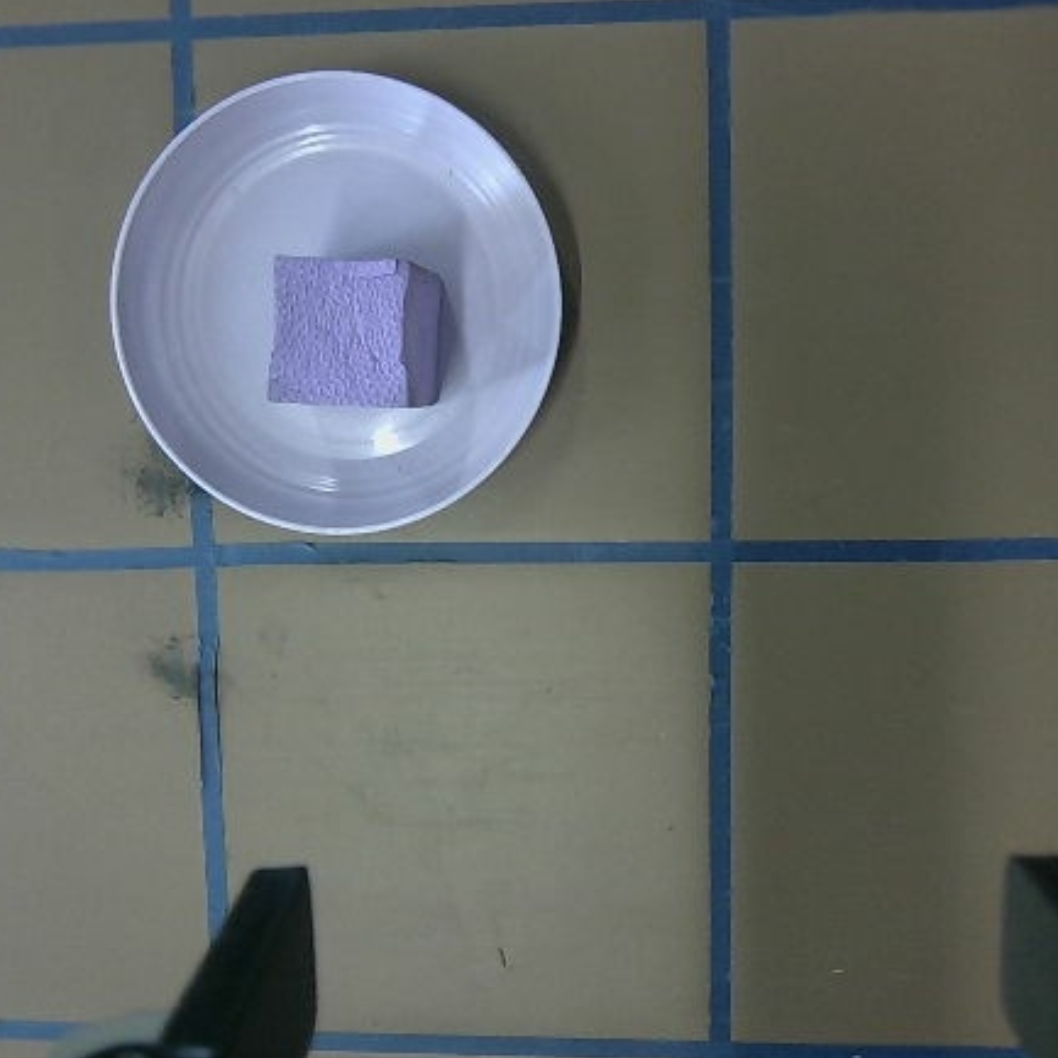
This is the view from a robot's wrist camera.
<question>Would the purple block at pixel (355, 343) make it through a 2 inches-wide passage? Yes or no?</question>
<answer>no</answer>
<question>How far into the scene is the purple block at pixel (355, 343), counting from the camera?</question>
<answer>18.0 inches</answer>
